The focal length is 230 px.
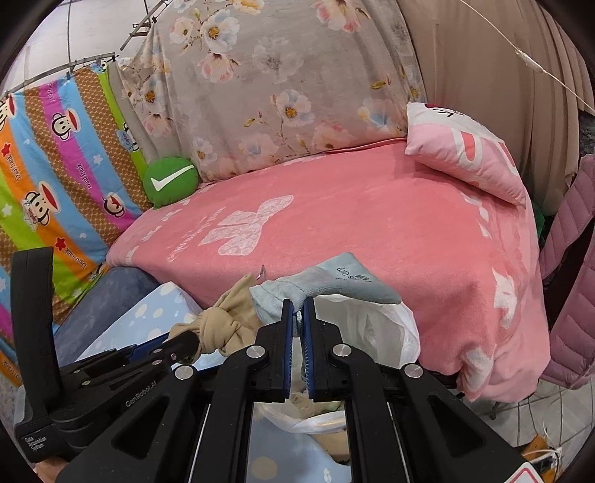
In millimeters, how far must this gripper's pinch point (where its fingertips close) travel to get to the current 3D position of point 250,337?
78

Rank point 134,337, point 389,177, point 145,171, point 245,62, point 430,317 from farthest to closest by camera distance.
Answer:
point 145,171, point 245,62, point 389,177, point 134,337, point 430,317

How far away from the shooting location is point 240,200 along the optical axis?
79.0 centimetres

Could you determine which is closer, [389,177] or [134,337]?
[134,337]

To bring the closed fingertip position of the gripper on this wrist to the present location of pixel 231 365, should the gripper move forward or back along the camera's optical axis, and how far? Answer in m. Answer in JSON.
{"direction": "back", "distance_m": 0.059}

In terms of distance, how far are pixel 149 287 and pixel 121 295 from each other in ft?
0.447

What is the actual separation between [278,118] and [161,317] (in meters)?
0.860

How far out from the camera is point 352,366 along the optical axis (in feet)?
0.230

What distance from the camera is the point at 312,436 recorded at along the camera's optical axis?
22.7 centimetres

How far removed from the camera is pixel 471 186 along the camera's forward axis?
0.506m

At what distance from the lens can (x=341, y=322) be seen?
0.407 m

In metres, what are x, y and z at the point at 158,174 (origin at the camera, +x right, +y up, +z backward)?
(-0.825, 0.443, -1.126)

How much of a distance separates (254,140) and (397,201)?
2.548ft

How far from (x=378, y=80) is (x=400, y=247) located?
2.231 feet

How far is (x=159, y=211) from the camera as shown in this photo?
3.609ft

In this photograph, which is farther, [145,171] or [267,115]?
[145,171]

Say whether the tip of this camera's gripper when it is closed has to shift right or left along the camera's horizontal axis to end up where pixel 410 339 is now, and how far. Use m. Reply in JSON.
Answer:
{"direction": "right", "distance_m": 0.138}

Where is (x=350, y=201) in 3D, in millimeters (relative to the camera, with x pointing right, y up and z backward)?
(125, 118, -539)

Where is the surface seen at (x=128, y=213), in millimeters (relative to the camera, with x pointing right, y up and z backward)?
(-967, 210, -1038)

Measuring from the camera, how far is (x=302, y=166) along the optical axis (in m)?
0.872

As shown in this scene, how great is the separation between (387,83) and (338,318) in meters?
0.795

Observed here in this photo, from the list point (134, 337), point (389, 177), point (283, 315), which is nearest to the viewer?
point (283, 315)

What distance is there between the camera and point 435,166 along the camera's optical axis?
48.5 cm

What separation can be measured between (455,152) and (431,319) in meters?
0.396

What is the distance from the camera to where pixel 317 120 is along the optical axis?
2.727 ft

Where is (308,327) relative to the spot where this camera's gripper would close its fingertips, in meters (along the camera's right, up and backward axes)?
(0.003, 0.002, 0.032)

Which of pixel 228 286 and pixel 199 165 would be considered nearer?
pixel 228 286
